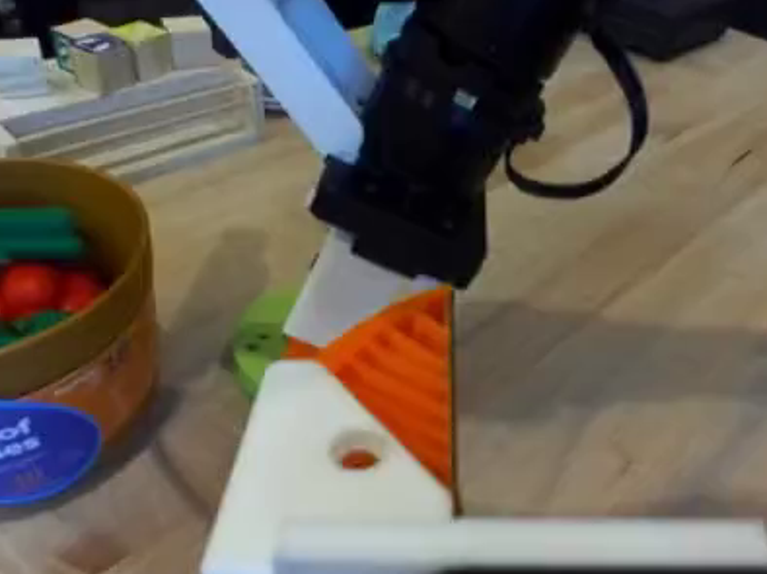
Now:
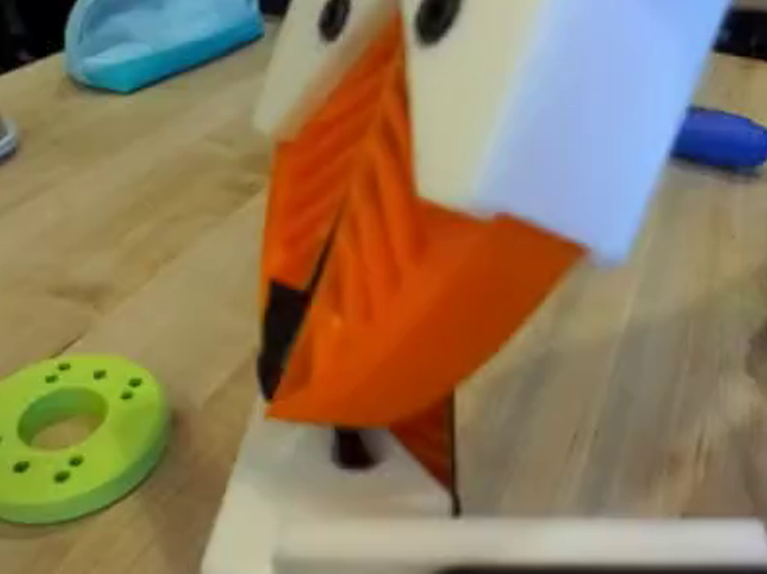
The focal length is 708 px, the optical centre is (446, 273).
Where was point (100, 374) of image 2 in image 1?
hidden
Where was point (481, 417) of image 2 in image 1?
[685, 444]
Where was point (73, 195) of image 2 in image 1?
hidden
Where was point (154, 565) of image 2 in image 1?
hidden
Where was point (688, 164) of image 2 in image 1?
out of view
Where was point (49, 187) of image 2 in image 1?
hidden
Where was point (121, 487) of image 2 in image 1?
hidden
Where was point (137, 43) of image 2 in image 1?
hidden
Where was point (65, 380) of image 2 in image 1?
hidden
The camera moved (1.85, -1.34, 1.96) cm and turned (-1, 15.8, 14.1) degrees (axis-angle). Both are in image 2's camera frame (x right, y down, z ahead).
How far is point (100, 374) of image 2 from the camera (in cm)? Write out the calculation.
Same point in image 1: hidden, so can't triangulate
Estimated depth ≈ 35.3 cm
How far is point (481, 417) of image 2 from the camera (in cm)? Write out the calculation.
Same point in image 1: (685, 444)
Lens distortion: small
Corrected for the turn = (685, 444) rotated by (1, -15.8, -14.1) degrees = (513, 385)
Parallax in x = 513 − 481 = 32 px
Pixels from centre = 513 − 446 = 67 px
Depth = (focal length × move right − pixels from centre × move ahead) ÷ parallax = (708 × 1.85 − 67 × 1.96) ÷ 32 = (1309.8 − 131.32) ÷ 32 = 1178.48 ÷ 32 = 36.8 cm
